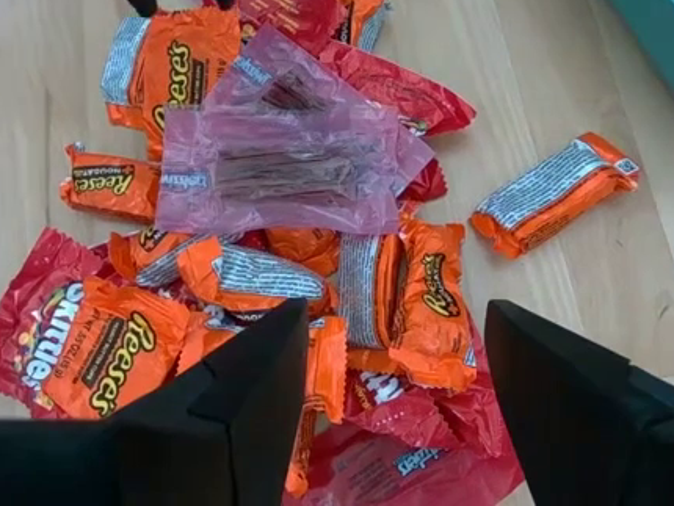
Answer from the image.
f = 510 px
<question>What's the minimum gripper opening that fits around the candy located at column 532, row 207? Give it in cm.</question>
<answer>~3.0 centimeters</answer>
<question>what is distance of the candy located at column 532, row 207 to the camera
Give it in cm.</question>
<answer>~22.8 centimeters</answer>
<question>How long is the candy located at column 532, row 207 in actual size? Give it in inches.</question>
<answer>~3.0 inches</answer>
